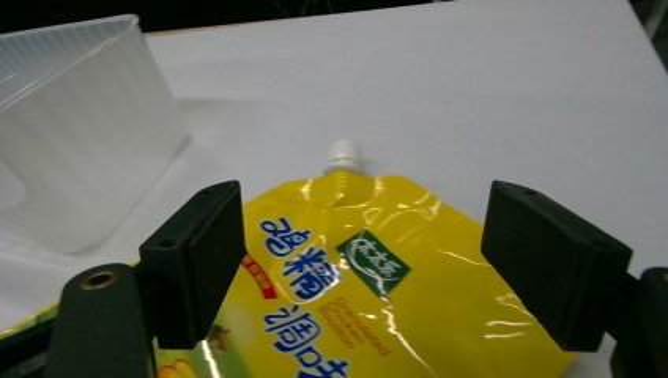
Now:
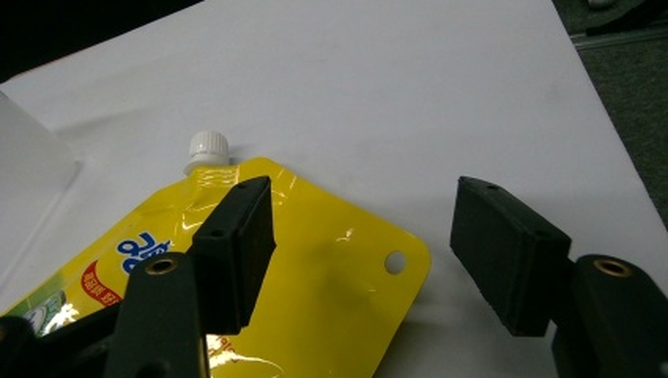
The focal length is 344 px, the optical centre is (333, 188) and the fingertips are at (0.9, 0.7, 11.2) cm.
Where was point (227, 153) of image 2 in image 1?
[363, 164]
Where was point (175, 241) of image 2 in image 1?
[316, 232]
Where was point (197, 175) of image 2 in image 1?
[337, 178]
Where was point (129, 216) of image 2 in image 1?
[264, 198]
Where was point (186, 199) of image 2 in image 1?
[326, 197]
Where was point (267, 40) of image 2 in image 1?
[386, 69]
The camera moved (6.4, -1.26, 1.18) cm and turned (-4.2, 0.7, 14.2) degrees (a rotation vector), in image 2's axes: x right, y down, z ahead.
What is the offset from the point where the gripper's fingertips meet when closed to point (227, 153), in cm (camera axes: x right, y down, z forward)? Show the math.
Match in image 1: (363, 164)
Lens distortion: small
Corrected for the turn = (363, 164) rotated by (4.2, -0.7, -14.2) degrees = (349, 133)
Parallax in x = 349 - 227 = 122 px
Pixels from centre = 349 - 333 = 16 px
Depth = (focal length * move right - pixels from centre * move ahead) / parallax = (344 * 6.4 - 16 * 1.18) / 122 = (2201.6 - 18.88) / 122 = 2182.72 / 122 = 17.9 cm
Right of the camera = (x - centre x) * depth / focal length = (227 - 333) * 17.9 / 344 = -5.5 cm
Down from the camera = (y - centre y) * depth / focal length = (153 - 188) * 17.9 / 344 = -1.8 cm
From the fingertips = (right, down, depth) - fingertips = (-5.5, -1.8, 17.9) - (0.9, 0.7, 11.2) = (-6.4, -2.5, 6.7) cm
Would the fingertips close on that exact spot? no
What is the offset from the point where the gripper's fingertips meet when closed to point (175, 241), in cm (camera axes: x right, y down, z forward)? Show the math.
Match in image 1: (316, 232)
Lens distortion: small
Corrected for the turn = (316, 232) rotated by (4.2, -0.7, -14.2) degrees = (320, 210)
Parallax in x = 320 - 175 = 145 px
Pixels from centre = 320 - 333 = -13 px
Depth = (focal length * move right - pixels from centre * move ahead) / parallax = (344 * 6.4 - (-13) * 1.18) / 145 = (2201.6 - (-15.34)) / 145 = 2216.94 / 145 = 15.3 cm
Right of the camera = (x - centre x) * depth / focal length = (175 - 333) * 15.3 / 344 = -7.0 cm
Down from the camera = (y - centre y) * depth / focal length = (241 - 188) * 15.3 / 344 = 2.4 cm
From the fingertips = (right, down, depth) - fingertips = (-7.0, 2.4, 15.3) - (0.9, 0.7, 11.2) = (-7.9, 1.7, 4.1) cm
Would the fingertips close on that exact spot? no
